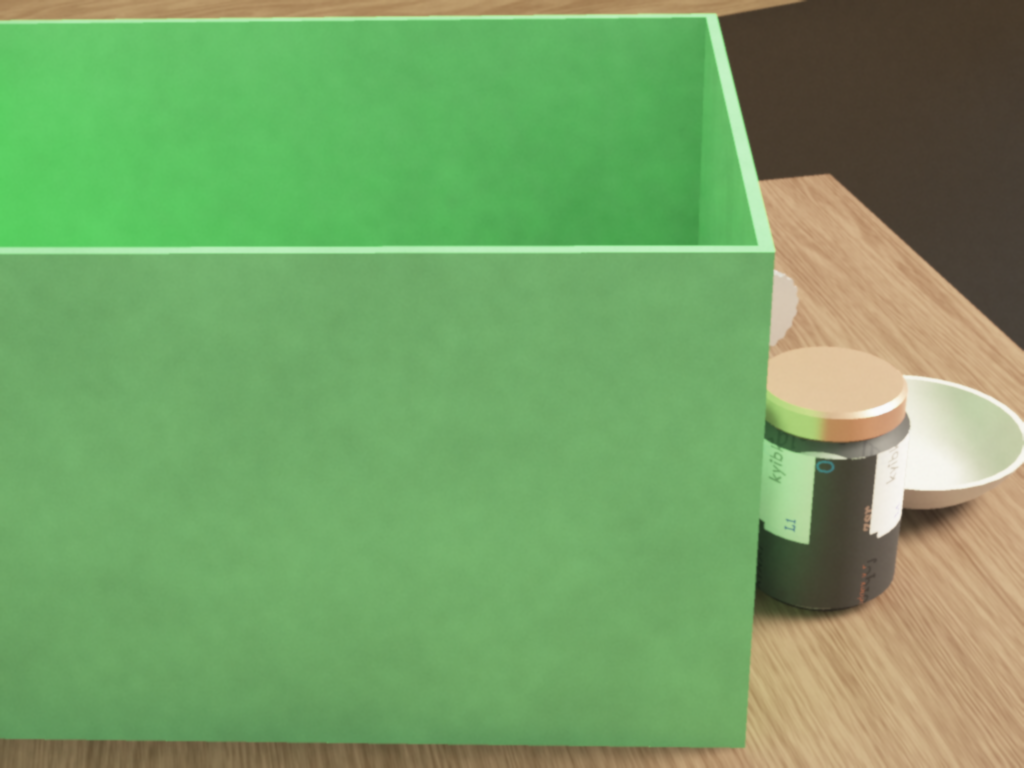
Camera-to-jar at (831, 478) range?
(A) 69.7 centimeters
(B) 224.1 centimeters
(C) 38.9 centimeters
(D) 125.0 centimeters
A
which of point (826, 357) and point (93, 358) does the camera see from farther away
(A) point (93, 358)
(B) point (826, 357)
B
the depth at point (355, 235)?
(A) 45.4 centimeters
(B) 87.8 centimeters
B
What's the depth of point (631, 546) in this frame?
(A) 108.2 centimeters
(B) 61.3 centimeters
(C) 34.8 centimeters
B
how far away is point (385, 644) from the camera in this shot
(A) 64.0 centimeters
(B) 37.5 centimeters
A
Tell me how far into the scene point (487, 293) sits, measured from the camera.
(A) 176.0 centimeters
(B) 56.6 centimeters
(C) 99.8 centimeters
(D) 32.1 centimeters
B
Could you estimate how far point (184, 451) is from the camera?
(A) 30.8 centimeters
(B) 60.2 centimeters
B
